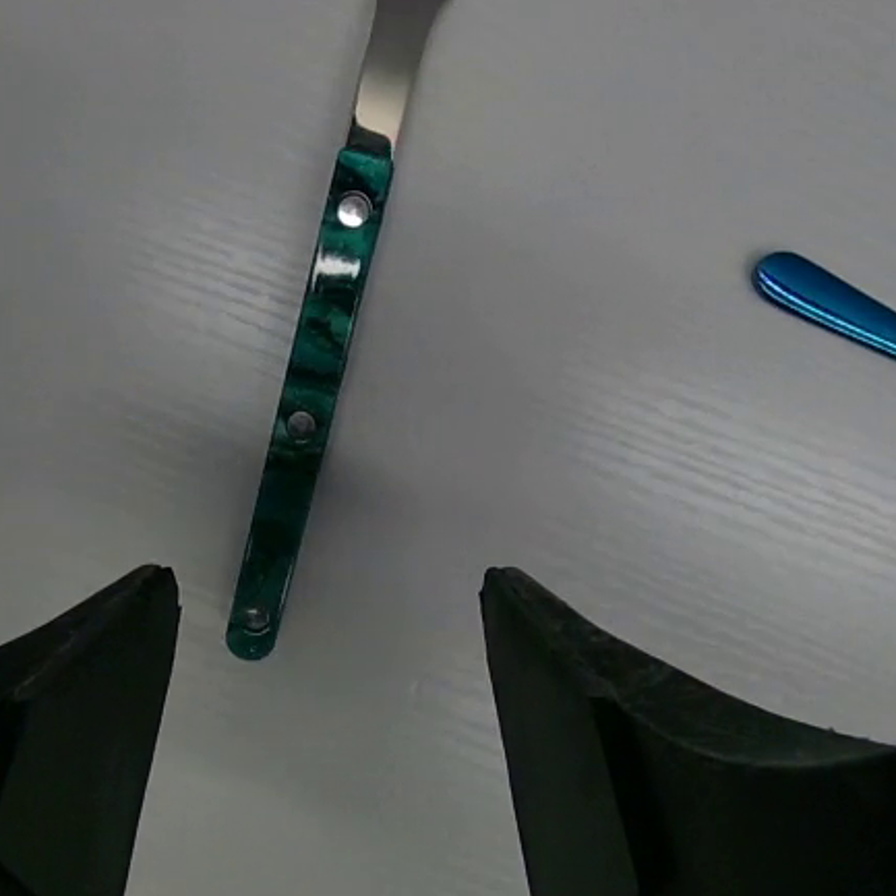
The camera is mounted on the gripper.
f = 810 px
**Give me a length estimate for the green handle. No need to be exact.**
0.12 m.

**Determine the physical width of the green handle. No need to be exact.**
0.01 m.

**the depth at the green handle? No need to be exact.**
0.17 m.

